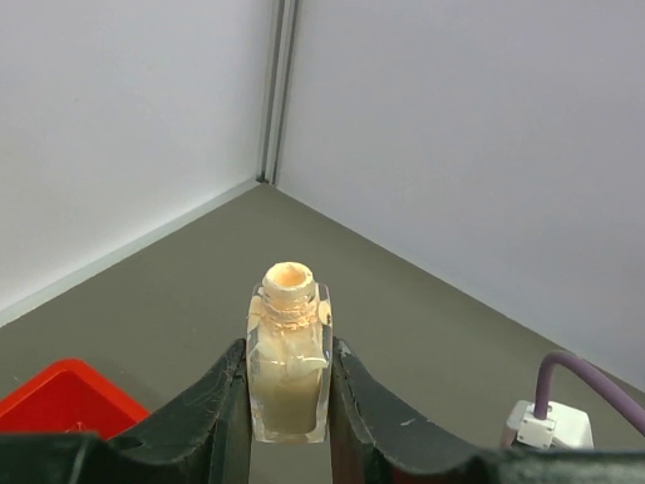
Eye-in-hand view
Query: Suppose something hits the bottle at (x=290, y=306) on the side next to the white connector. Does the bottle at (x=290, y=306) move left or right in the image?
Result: left
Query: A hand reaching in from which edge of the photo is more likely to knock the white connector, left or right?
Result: right
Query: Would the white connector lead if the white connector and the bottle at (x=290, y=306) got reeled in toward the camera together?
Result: no
